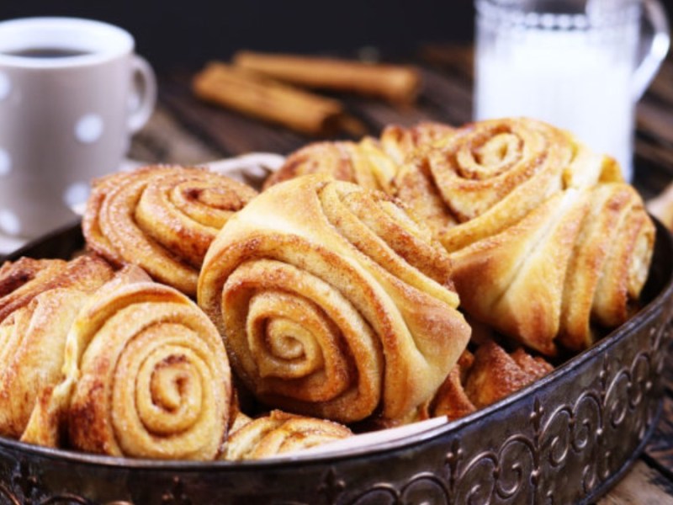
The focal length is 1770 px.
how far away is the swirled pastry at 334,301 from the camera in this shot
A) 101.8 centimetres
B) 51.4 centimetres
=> B) 51.4 centimetres
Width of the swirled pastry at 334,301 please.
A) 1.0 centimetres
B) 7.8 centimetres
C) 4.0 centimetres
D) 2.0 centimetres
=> B) 7.8 centimetres
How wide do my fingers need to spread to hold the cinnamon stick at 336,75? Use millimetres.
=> 15 millimetres
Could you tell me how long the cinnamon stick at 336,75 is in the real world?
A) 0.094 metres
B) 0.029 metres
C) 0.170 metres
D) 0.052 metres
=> A) 0.094 metres
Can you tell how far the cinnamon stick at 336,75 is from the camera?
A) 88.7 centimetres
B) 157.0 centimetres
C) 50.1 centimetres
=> A) 88.7 centimetres
